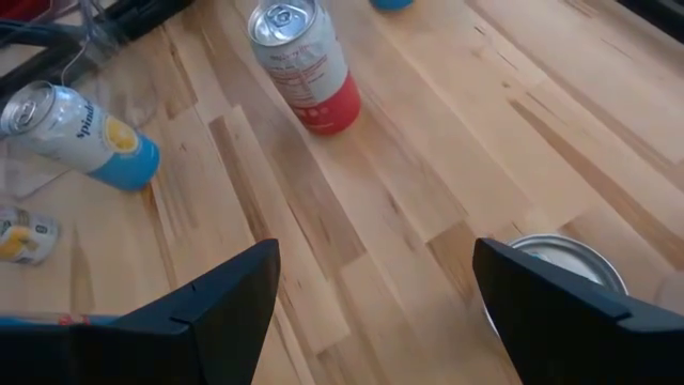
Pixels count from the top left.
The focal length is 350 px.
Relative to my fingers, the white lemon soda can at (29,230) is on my left.
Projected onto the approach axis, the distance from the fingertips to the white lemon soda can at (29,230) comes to 231 mm.
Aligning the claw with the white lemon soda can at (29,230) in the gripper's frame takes 351 mm to the left and 109 mm down.
